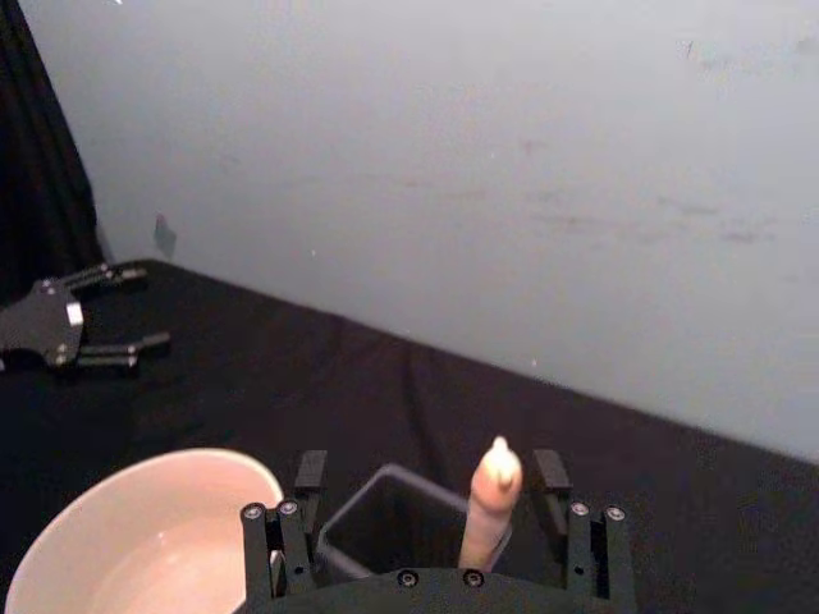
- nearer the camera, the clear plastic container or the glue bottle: The glue bottle
